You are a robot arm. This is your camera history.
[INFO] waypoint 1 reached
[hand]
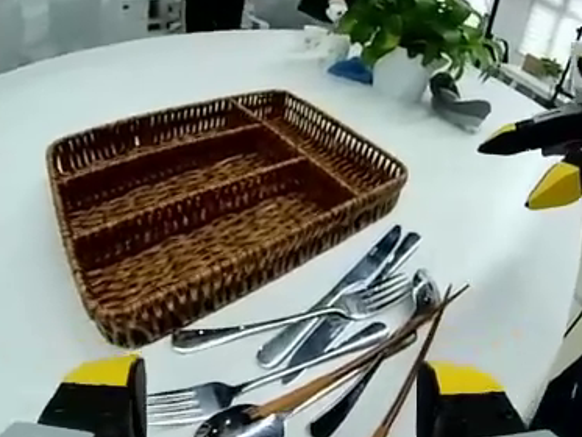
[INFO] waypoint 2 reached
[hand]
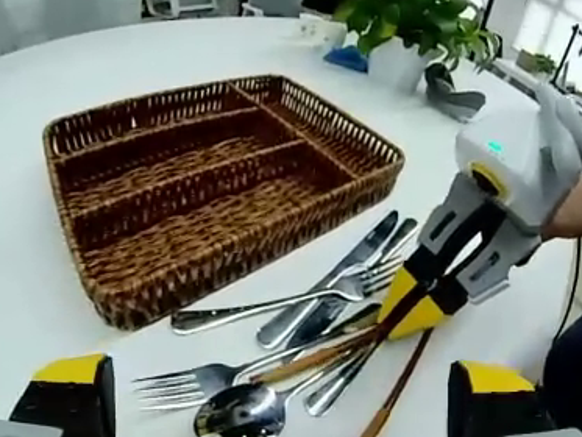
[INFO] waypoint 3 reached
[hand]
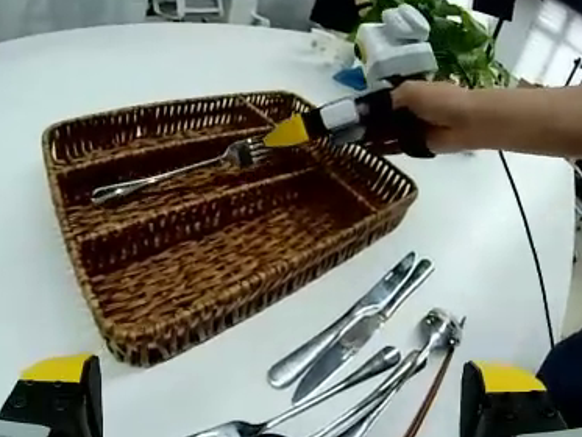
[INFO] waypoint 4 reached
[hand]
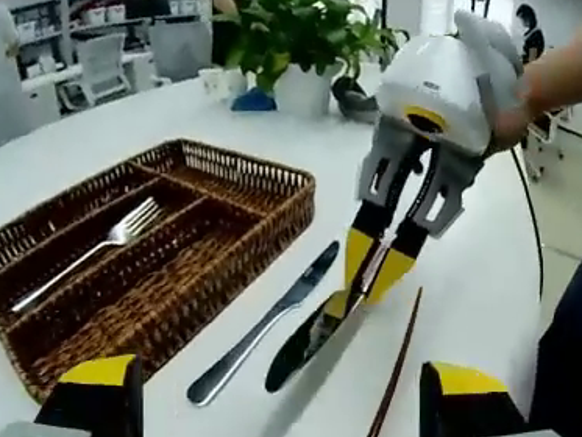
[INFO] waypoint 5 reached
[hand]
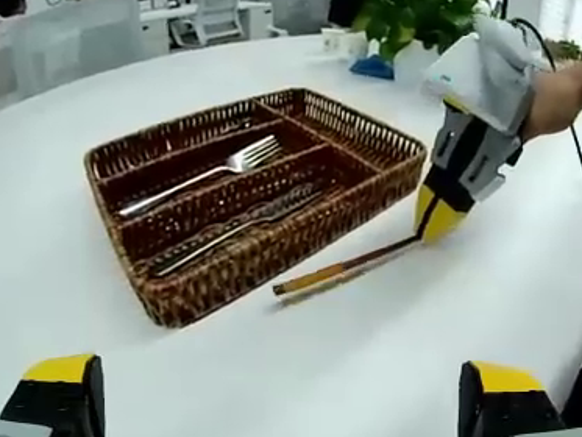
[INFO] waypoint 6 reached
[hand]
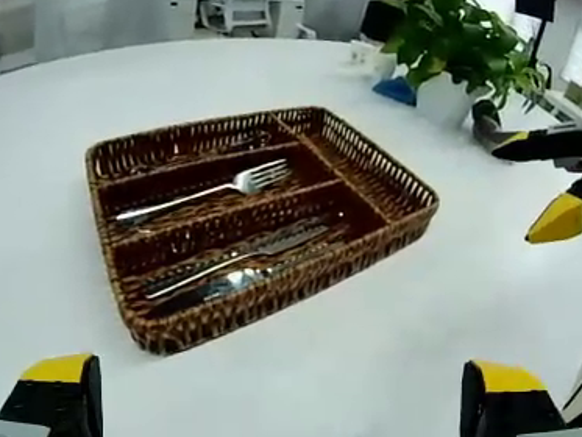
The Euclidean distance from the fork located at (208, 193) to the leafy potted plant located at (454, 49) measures 53.8 centimetres.
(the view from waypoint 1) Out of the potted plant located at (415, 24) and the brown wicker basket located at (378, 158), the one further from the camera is the potted plant.
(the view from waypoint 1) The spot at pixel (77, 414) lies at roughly 6.3 centimetres from the camera.
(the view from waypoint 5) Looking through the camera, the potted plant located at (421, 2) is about 51.9 centimetres away.
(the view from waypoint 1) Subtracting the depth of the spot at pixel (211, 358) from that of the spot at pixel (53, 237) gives 4.4 centimetres.
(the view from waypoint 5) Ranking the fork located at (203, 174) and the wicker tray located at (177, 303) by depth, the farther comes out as the fork.
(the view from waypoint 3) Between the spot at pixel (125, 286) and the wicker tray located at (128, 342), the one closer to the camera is the wicker tray located at (128, 342).
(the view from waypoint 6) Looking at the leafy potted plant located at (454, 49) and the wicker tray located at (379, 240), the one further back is the leafy potted plant.
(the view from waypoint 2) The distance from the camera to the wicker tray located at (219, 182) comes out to 30.4 centimetres.
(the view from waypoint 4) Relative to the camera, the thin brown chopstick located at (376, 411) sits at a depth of 19.8 centimetres.
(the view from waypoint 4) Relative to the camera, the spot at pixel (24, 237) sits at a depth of 29.6 centimetres.
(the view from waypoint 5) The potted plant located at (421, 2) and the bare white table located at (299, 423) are 70.4 centimetres apart.
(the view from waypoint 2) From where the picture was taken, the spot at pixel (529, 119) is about 14.4 centimetres away.
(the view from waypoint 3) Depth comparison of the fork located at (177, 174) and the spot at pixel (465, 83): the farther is the spot at pixel (465, 83).
